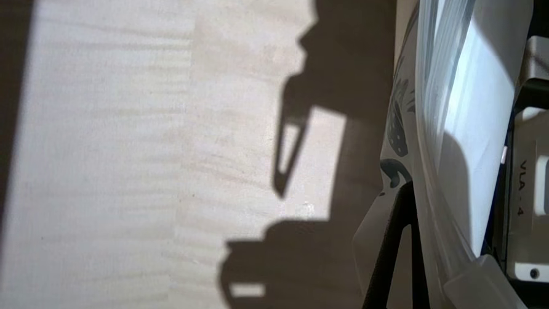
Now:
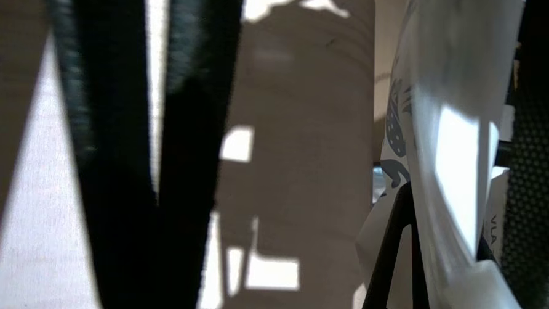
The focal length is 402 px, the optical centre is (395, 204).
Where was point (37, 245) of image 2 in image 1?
[48, 179]
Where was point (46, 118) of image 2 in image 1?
[46, 46]
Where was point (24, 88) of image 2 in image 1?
[20, 12]
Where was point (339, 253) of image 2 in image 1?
[352, 196]
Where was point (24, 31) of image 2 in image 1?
out of view
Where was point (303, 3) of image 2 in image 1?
out of view
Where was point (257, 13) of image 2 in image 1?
out of view
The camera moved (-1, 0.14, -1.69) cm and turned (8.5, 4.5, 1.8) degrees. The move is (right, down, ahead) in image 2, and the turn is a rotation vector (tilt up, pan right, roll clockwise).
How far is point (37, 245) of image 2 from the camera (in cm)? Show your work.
In image 1: (48, 179)
Lens distortion: too large to triangulate
Estimated depth ≈ 21.8 cm
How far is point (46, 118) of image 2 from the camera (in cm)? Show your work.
In image 1: (46, 46)
Lens distortion: small
Without the rotation = (46, 46) rotated by (-8.5, -4.5, -1.8) degrees = (0, 114)
Disparity in x = 0 - 46 = -46 px
Pixels from centre = 0 - 395 = -395 px
Depth = (focal length * move right - pixels from centre * move ahead) / disparity = (402 * (-1) - (-395) * (-1.69)) / (-46) = (-402 - 667.55) / (-46) = -1069.55 / (-46) = 23.3 cm
